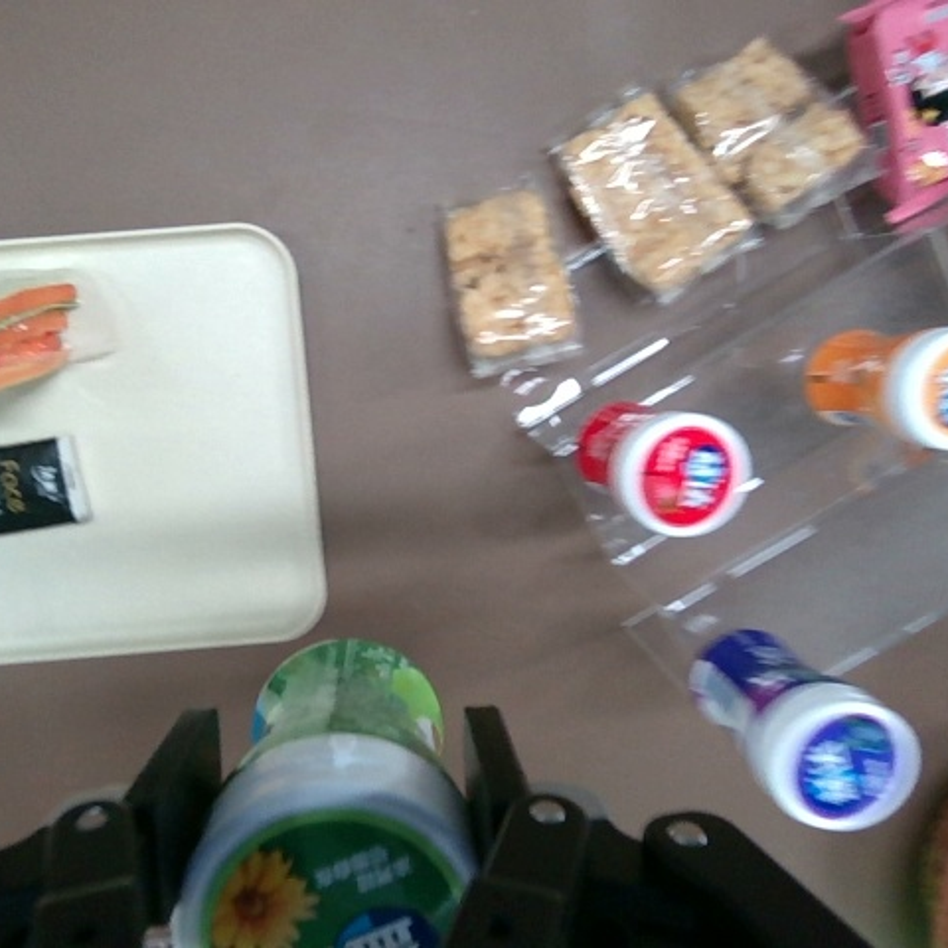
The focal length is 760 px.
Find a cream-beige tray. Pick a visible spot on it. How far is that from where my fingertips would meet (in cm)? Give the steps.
Where the fingertips would meet: pixel (346, 736), depth ≈ 15.5 cm
Cream-beige tray: pixel (149, 573), depth ≈ 50.1 cm
Forward = object depth − fingertip depth = 50.1 − 15.5 = 34.6 cm
Right of the fingertips ≈ -15.1 cm
Down from the fingertips ≈ 1.2 cm
Straight-line distance = √(forward² + right² + down²) = √(34.6² + (-15.1)² + 1.2²) = 37.8 cm
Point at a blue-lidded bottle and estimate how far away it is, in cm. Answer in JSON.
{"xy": [812, 743], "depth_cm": 28.7}
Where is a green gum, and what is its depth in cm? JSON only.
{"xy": [342, 792], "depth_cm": 12.5}
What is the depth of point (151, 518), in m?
0.49
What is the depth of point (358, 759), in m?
0.13
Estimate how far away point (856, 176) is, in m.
0.42
